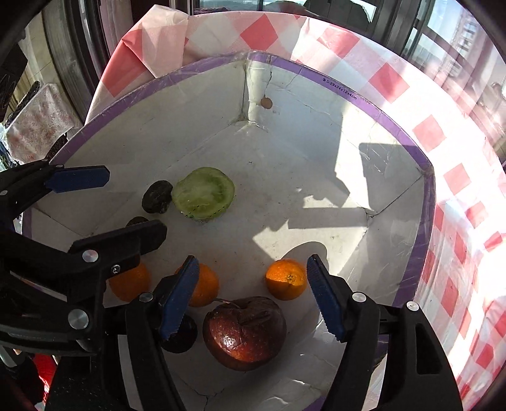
Identify whichever of the green fruit at <204, 194> and the small orange at <285, 276> lies farther from the camera.

green fruit

What would you say the width of the green fruit at <204, 194> is, in centimeters?

5.9

The green fruit at <204, 194> is how far from the small orange at <285, 276>, in centimeters?

10.9

